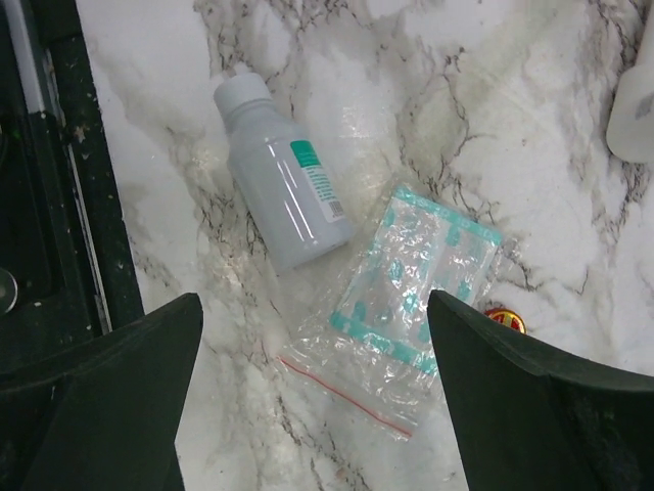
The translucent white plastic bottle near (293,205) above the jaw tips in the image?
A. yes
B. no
A. yes
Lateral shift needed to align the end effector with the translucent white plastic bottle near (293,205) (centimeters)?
left 1.1 cm
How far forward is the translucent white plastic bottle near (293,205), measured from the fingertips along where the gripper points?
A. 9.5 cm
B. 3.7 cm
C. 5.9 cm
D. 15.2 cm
C. 5.9 cm
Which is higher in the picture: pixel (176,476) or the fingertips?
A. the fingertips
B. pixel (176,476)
A. the fingertips
